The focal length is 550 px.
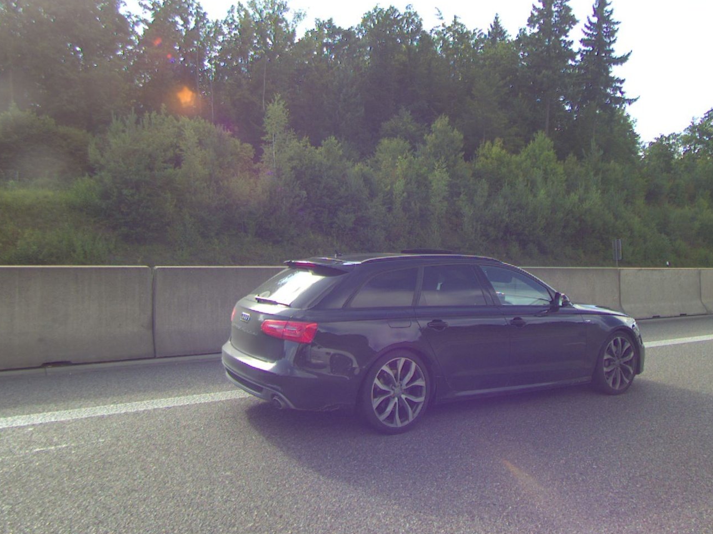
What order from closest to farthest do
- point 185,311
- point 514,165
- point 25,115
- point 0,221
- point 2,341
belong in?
point 2,341, point 185,311, point 0,221, point 25,115, point 514,165

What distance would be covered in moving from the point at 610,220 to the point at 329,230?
28784 millimetres

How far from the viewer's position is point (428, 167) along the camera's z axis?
4427 centimetres

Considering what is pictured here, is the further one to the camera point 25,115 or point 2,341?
point 25,115

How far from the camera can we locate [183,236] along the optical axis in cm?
2840

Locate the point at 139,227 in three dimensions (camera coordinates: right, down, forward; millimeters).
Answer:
(-11090, -1926, 27461)

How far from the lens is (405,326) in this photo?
14.8ft

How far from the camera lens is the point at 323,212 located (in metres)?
34.6

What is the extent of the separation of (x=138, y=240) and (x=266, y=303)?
25757mm

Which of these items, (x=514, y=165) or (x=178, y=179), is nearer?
(x=178, y=179)

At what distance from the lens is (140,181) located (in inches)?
1060

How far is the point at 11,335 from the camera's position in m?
6.38

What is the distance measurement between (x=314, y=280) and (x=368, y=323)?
0.59m

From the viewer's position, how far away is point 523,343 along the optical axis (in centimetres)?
525

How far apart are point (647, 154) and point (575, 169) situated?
767 inches

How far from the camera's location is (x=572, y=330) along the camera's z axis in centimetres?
570

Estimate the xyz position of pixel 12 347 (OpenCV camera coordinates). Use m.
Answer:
(-4.05, 0.91, 6.32)

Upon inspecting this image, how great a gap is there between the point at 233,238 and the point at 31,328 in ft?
80.8

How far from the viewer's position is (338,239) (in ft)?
113

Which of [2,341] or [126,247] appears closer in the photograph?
[2,341]

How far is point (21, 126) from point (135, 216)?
43.1 feet

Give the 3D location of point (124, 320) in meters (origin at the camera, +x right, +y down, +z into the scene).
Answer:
(-3.03, 0.67, 7.06)

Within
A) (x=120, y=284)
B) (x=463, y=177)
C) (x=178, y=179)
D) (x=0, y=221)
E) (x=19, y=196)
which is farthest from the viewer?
(x=463, y=177)
